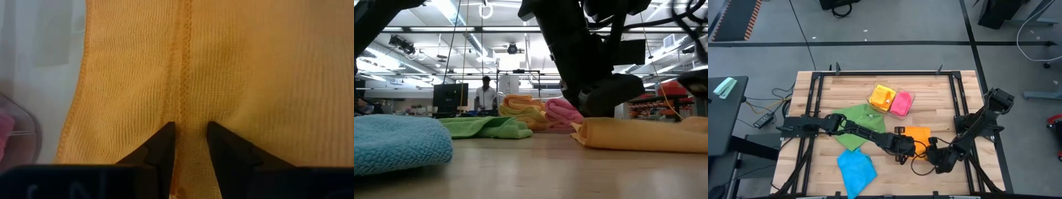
What distance is the hem located at x=183, y=112 from the camera at? No need to be exact. Use a full sentence. -> The picture puts the hem located at x=183, y=112 at a depth of 4 inches.
